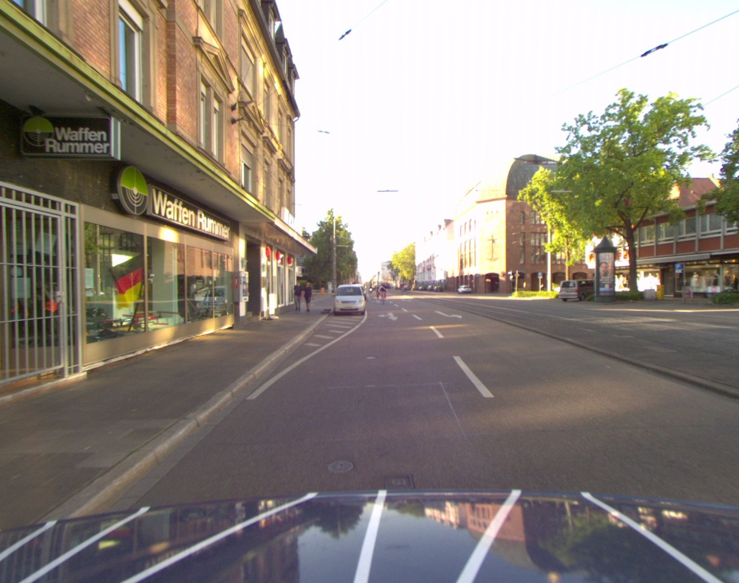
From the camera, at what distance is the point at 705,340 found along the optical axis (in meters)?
9.58

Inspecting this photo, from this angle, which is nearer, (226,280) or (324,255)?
(226,280)

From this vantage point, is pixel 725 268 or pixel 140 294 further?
pixel 725 268

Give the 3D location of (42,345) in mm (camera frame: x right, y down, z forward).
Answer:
(-5102, 850, 6378)

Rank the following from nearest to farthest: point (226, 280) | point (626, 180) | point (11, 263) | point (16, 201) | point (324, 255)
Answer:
point (16, 201) < point (11, 263) < point (226, 280) < point (626, 180) < point (324, 255)

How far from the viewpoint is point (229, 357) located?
891 cm

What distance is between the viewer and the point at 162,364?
8.18 metres

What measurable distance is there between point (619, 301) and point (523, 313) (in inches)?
687

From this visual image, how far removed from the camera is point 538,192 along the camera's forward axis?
42.1 metres

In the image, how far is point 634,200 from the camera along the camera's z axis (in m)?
31.9

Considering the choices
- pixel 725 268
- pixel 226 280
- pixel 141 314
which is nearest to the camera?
pixel 141 314

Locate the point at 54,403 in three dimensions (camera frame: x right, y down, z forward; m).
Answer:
(-4.25, 1.51, 5.50)

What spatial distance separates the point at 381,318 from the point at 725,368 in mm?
14088

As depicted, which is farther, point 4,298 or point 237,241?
point 237,241

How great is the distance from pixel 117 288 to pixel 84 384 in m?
2.70

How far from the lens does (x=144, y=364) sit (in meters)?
8.10

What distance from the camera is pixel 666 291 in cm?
3858

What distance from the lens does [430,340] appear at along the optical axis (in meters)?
11.2

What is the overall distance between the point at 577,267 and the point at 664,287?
35848mm

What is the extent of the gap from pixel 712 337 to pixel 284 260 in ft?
60.2

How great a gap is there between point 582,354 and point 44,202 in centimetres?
979

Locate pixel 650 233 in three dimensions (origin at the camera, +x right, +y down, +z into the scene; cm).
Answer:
(2785, -575, 3814)

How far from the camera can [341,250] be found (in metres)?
67.6
